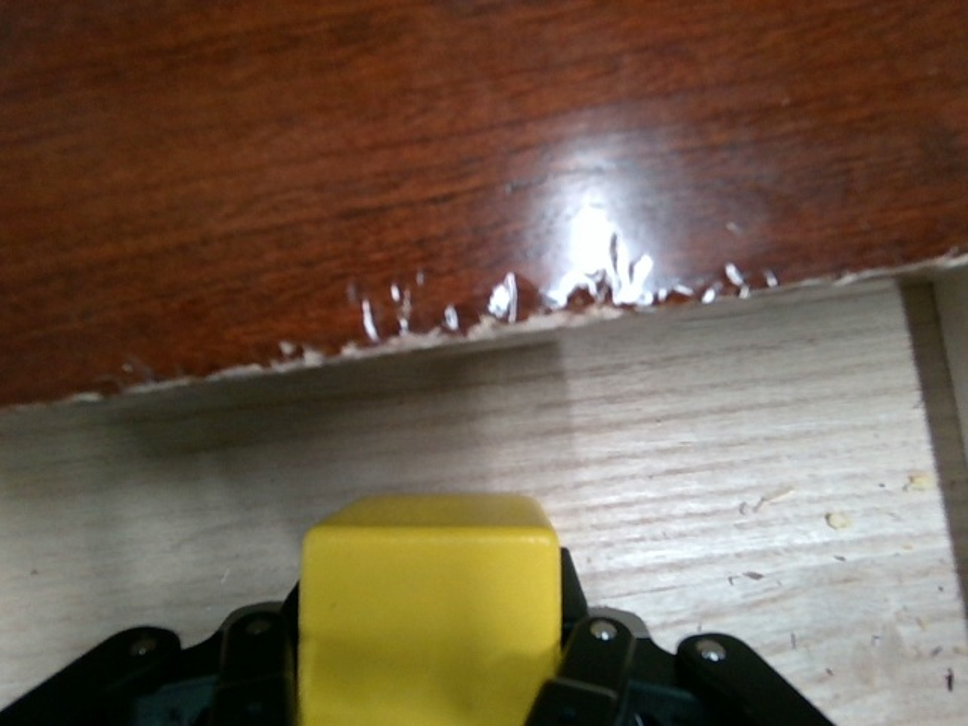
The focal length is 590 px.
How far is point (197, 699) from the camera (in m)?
0.10
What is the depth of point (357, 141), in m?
0.09
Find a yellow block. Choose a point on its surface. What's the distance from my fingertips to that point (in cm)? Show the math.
Where the fingertips would meet: at (449, 578), depth ≈ 16.4 cm
Yellow block: at (431, 593), depth ≈ 10.9 cm
Forward = object depth - fingertip depth = 10.9 - 16.4 = -5.5 cm
Right of the fingertips ≈ 0.0 cm
Down from the fingertips ≈ -1.7 cm
Straight-line distance = sqrt(forward^2 + right^2 + down^2) = sqrt((-5.5)^2 + 0.0^2 + (-1.7)^2) = 5.8 cm
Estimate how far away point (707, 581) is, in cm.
16.4
